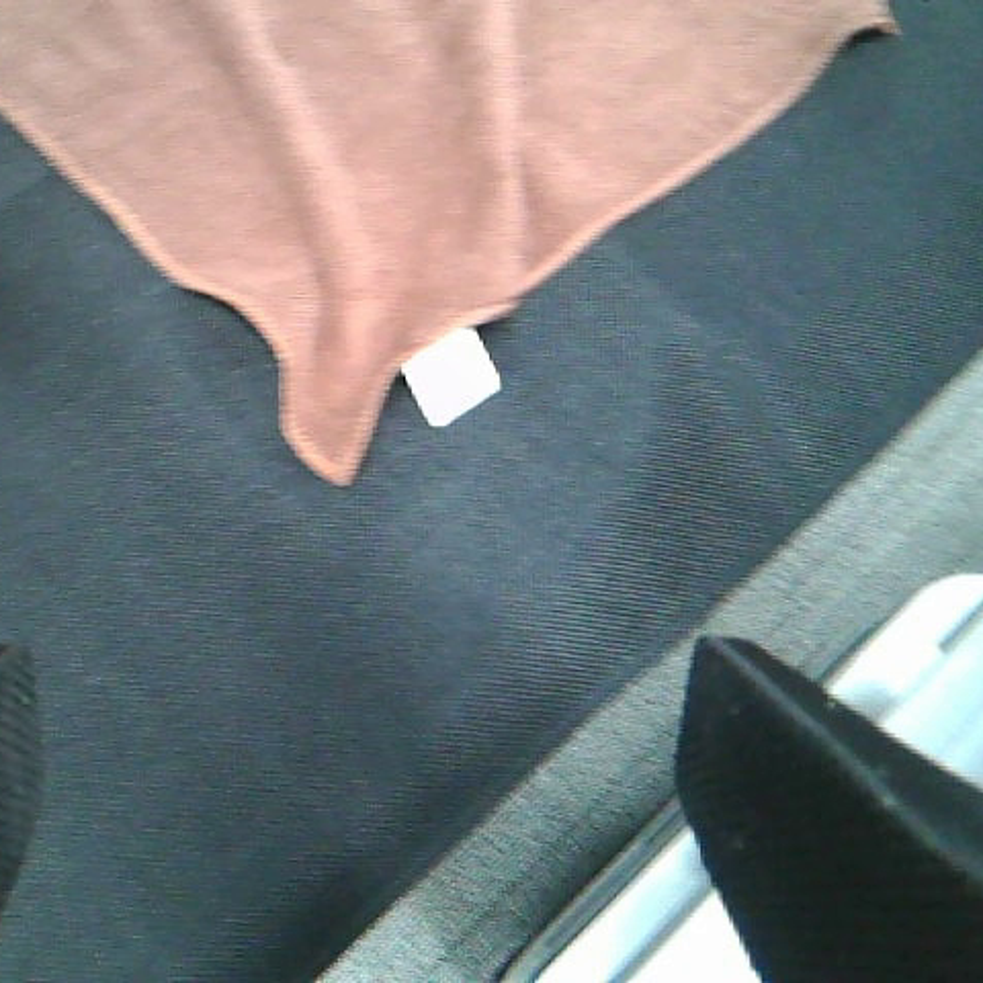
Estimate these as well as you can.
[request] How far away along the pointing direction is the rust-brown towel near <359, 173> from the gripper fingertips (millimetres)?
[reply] 319
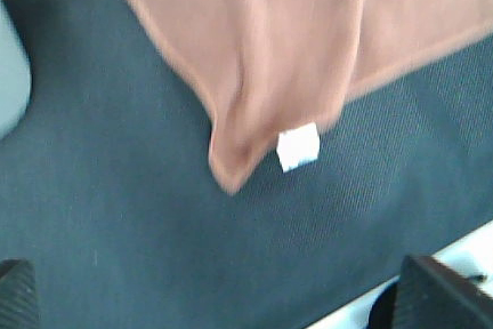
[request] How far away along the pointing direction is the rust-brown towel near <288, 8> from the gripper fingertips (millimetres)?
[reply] 316
